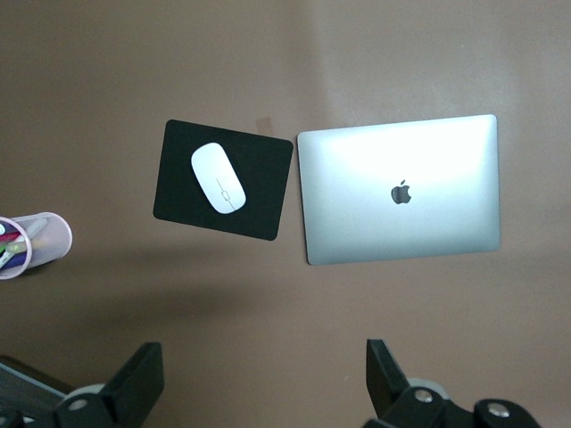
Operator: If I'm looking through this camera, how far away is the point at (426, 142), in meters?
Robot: I'd estimate 0.526 m.
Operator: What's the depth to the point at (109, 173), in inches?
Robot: 22.0 in, roughly.
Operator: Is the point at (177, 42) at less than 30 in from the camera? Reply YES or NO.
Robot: YES
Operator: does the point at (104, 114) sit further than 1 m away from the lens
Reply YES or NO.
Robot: NO
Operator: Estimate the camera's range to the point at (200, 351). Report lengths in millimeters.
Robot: 585 mm or so.
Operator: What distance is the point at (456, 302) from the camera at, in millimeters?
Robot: Approximately 556 mm.
